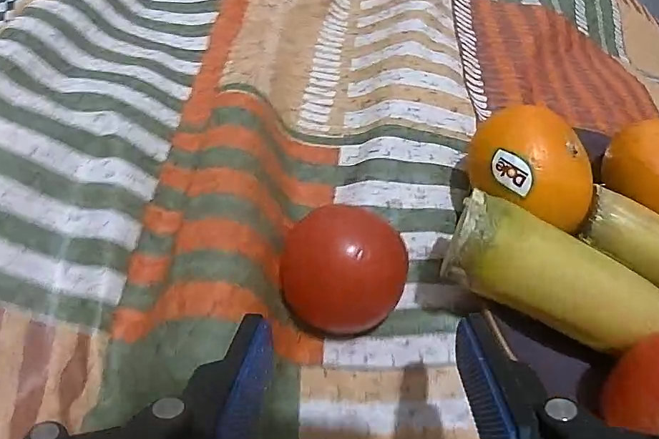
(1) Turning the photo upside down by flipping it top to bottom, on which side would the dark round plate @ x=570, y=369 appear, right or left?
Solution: right
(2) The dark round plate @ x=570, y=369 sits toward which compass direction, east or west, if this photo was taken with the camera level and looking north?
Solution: east
